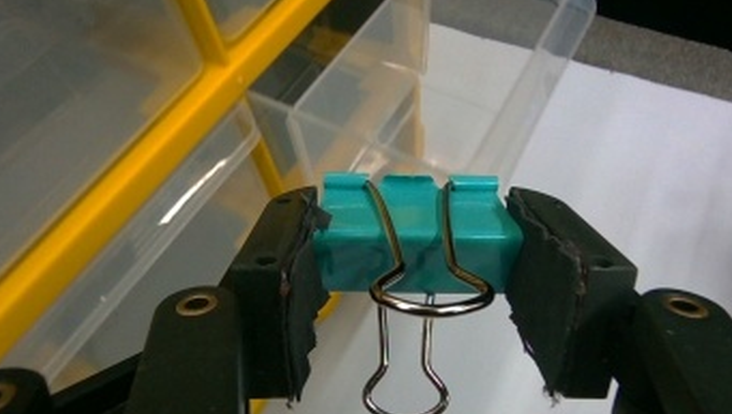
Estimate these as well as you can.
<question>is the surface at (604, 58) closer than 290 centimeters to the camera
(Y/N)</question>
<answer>Y</answer>
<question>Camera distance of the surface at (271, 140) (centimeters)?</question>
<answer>19.0 centimeters</answer>
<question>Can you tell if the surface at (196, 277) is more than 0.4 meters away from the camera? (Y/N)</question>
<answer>N</answer>
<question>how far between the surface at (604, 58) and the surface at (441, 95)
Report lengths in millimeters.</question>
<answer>984 millimeters</answer>
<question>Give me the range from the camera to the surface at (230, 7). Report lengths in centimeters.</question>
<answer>15.6 centimeters</answer>
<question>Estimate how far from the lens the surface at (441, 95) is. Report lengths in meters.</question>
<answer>0.434 meters</answer>
